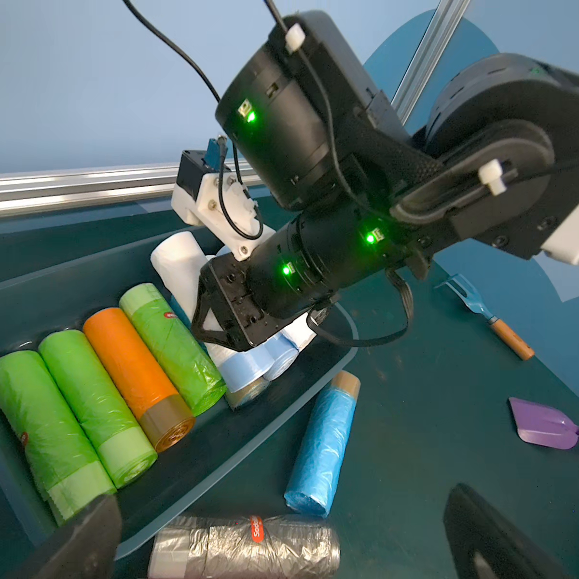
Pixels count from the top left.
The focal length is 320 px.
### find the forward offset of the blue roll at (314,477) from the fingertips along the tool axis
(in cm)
14.5

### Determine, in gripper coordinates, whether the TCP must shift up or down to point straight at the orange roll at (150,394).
down

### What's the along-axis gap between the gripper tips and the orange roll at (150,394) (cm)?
17.0

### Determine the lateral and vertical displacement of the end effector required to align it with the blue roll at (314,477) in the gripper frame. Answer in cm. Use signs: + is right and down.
(3.5, 18.0)

